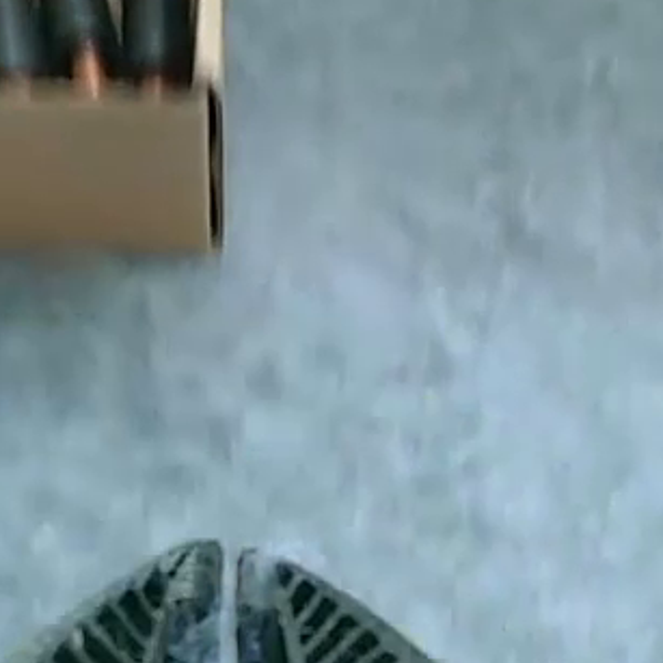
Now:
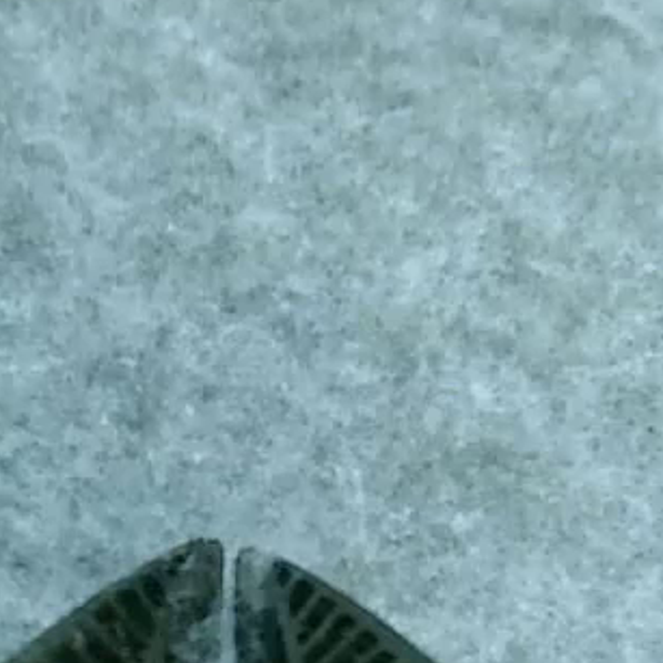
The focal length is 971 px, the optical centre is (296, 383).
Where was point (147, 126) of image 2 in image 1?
hidden
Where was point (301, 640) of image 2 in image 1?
on the gripper
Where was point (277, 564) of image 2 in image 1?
on the gripper
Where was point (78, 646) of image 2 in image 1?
on the gripper
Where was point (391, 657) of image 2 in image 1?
on the gripper
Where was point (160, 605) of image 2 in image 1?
on the gripper
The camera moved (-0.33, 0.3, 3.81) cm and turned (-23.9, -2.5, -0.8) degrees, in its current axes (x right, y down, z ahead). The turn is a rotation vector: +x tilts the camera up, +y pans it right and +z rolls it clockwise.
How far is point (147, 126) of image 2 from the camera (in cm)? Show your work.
In image 1: hidden, so can't triangulate
Depth by eye ~ 14.3 cm
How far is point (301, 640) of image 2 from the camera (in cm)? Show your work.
In image 1: it moves with the camera, so can't triangulate
Depth by eye ~ 10.9 cm
